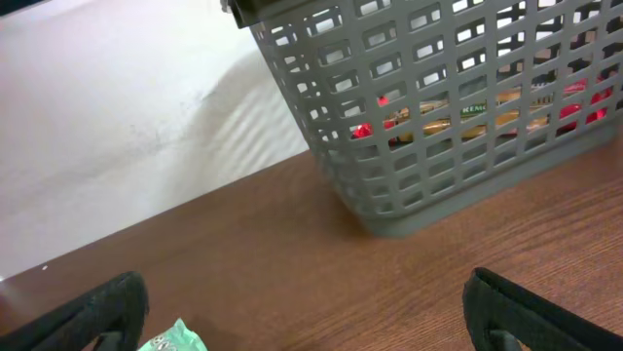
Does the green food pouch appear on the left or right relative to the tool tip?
left
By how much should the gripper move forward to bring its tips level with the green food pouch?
0.138 m
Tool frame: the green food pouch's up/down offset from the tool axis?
down 0.204 m
